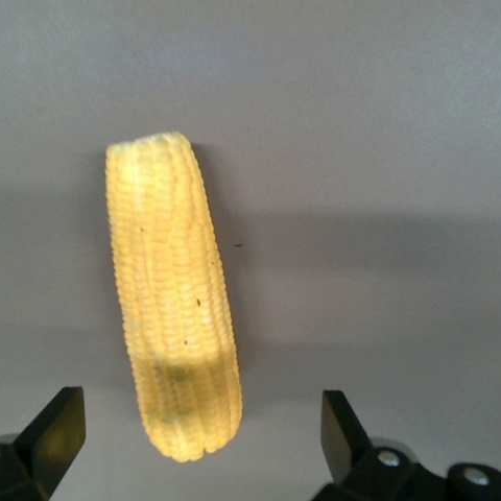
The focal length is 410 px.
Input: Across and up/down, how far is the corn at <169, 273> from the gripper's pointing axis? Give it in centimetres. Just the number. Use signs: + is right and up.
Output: [-1.5, 5.1]
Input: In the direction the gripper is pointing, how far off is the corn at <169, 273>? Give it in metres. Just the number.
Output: 0.005
